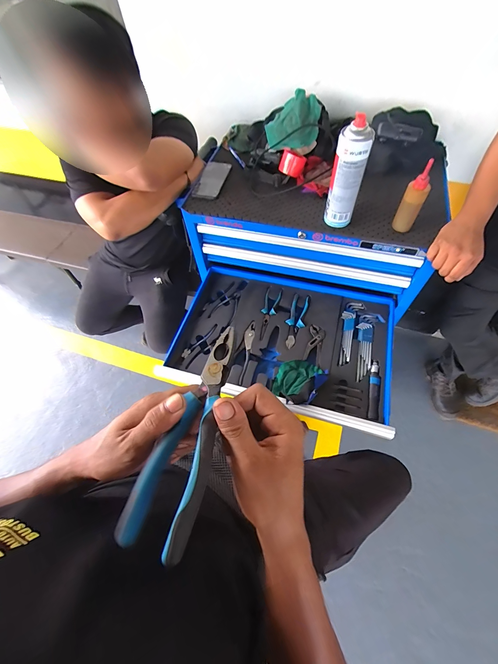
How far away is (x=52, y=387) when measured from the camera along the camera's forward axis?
62.32 inches

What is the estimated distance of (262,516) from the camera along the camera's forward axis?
23.9 cm

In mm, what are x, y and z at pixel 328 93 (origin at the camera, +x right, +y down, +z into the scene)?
(259, -772, 920)

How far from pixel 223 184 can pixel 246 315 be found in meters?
0.382

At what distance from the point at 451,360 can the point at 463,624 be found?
3.179ft

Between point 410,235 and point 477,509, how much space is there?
47.15 inches

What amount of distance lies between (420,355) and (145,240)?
1474 mm

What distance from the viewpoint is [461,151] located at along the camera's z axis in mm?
894

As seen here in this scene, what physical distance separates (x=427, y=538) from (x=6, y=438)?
1984 mm

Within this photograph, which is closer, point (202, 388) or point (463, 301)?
point (202, 388)

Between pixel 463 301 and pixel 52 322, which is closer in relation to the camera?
pixel 463 301

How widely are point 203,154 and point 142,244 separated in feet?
1.281

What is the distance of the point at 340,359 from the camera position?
777mm

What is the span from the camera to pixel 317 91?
0.926 meters

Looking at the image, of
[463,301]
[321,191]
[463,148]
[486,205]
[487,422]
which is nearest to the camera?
[486,205]

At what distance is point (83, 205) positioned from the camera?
0.774m

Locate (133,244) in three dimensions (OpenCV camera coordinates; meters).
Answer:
(-0.426, -0.324, 1.051)

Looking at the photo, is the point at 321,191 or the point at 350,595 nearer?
the point at 321,191

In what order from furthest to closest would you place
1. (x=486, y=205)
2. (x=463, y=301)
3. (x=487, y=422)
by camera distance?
(x=487, y=422)
(x=463, y=301)
(x=486, y=205)

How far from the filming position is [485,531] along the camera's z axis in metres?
1.107

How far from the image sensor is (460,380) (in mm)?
1401

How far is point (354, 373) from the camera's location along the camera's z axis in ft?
2.480

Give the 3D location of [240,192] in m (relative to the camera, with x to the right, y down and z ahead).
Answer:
(-0.023, -0.386, 0.786)
